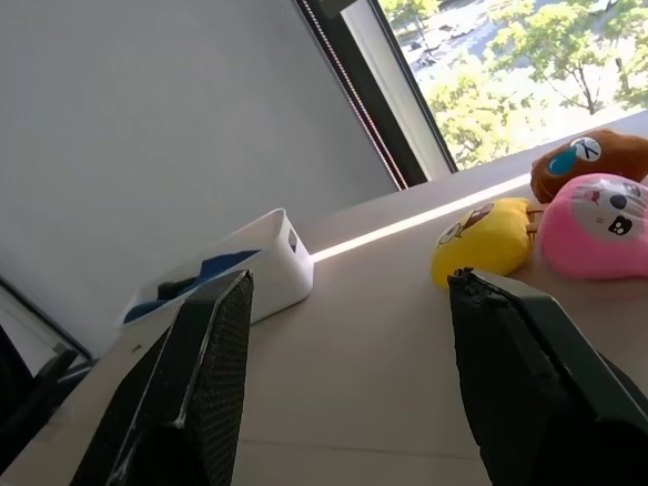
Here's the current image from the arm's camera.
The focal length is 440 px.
### Tell me if the brown toy seen at x=593, y=160 is beyond 600 mm from the camera.
no

### What is the range offset of the surface at x=485, y=264 behind the pink toy seen at x=608, y=223?
about 71 mm

### From the camera, how far is the surface at x=274, y=79?
about 802 mm

### Does the gap between the lens and the surface at x=444, y=110 exceed 500 mm?
yes

### The surface at x=485, y=452 or the surface at x=319, y=115: which one is nearer the camera?
the surface at x=485, y=452

### Estimate depth: the surface at x=302, y=306.
about 517 mm

